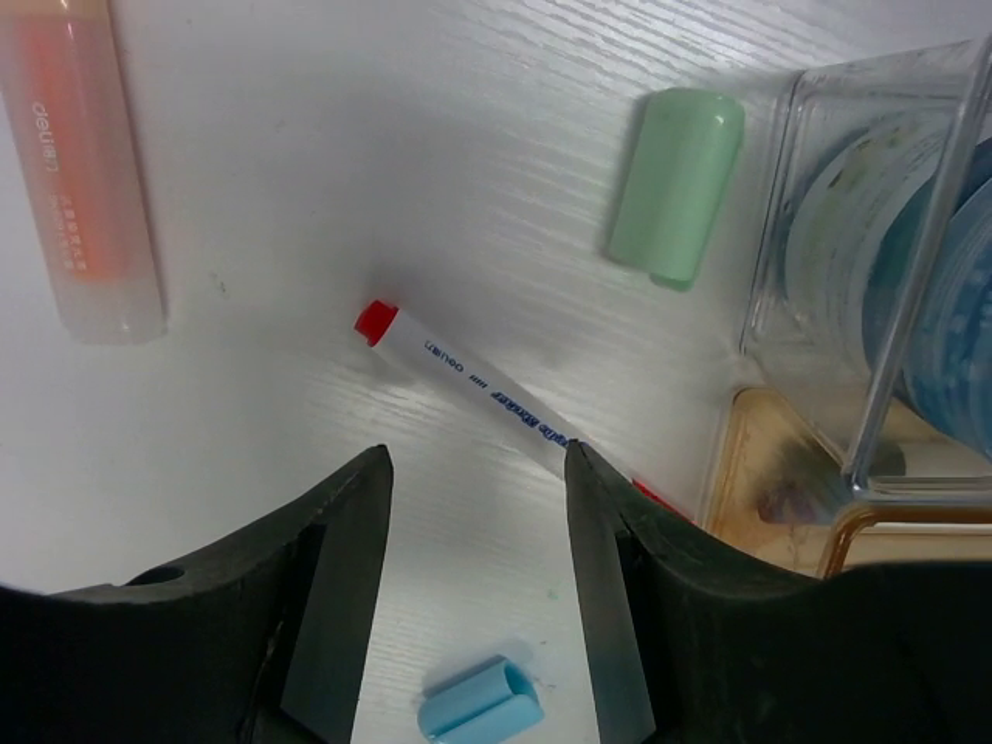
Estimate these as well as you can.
Which side of the photo, bottom or top, should a crop start from so that the green cap @ 673,186 disappears before the blue cap @ 481,701?
A) bottom
B) top
Answer: B
Should I advise someone starting from the green cap @ 673,186 to search to the right in the image for the blue cap @ 481,701?
A) yes
B) no
Answer: B
True or false: from the camera, it is false that the blue cap @ 481,701 is right of the green cap @ 673,186?
A) false
B) true
Answer: B
